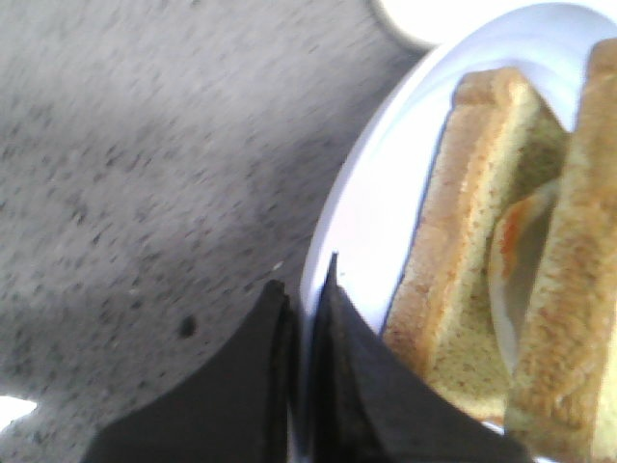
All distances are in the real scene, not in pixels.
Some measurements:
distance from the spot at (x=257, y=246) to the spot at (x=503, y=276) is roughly 0.090 meters
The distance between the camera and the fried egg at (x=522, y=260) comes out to 0.157 meters.
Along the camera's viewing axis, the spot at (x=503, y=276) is 0.158 meters out.
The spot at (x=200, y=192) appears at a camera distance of 0.180 meters.
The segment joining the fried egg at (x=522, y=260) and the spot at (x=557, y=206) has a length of 0.027 meters.
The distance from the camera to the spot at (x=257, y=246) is 0.186 meters.
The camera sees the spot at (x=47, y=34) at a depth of 0.166 meters.
